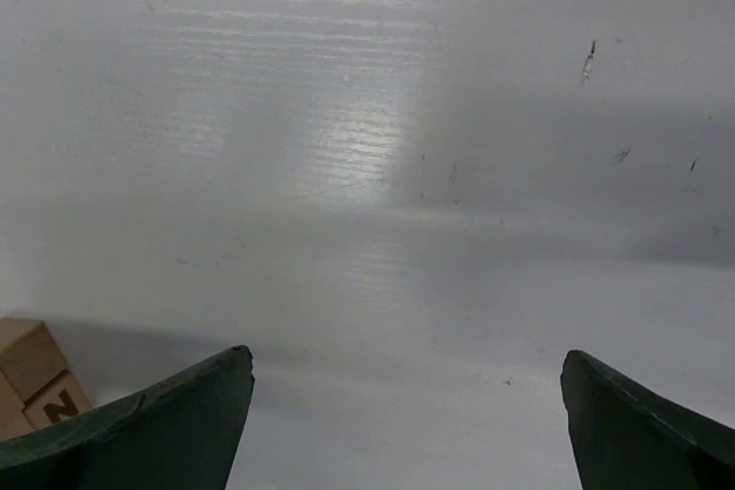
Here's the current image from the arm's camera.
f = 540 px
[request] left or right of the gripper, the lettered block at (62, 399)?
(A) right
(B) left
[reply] B
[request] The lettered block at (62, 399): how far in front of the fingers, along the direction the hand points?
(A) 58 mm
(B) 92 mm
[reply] A
